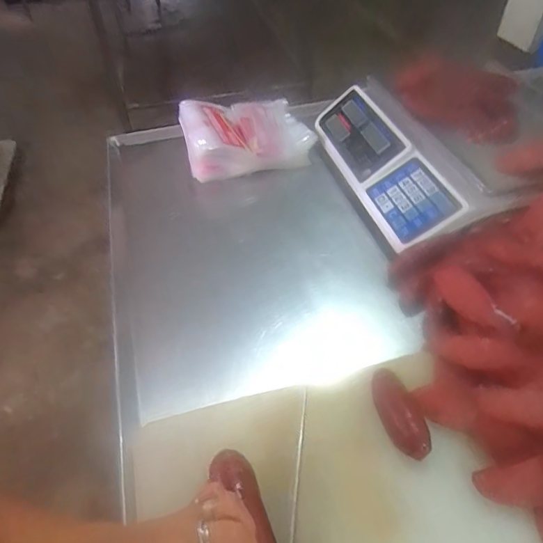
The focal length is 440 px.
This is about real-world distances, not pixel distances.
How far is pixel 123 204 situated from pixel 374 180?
0.410 meters

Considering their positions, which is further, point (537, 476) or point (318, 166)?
point (318, 166)

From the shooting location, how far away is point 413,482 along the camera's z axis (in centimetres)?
35.2

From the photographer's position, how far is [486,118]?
23.36 inches

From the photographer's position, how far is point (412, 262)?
532 mm

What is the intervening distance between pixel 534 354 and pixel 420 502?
160 millimetres

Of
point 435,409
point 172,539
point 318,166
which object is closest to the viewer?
point 172,539

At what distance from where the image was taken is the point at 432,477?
13.93 inches

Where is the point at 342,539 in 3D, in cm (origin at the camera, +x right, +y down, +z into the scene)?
(5.3, 20.0, 32.6)

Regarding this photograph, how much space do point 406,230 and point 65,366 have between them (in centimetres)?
138.3

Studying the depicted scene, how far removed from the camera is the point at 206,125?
0.681 m

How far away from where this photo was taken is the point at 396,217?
22.53 inches

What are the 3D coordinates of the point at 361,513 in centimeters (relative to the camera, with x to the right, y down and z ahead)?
(7.0, 18.7, 33.7)

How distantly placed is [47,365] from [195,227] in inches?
43.93

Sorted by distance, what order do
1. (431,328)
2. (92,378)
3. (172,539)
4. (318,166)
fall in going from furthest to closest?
(92,378) → (318,166) → (431,328) → (172,539)

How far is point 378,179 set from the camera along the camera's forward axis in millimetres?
621

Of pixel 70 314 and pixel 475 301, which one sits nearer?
pixel 475 301

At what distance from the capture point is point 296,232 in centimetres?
73.6

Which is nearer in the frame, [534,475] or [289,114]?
[534,475]

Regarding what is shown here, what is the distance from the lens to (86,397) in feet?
4.764

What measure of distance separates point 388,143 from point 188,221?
0.337m

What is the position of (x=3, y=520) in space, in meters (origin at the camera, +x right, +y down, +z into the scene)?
(-0.177, 0.164, 0.288)

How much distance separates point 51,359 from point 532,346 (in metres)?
1.563
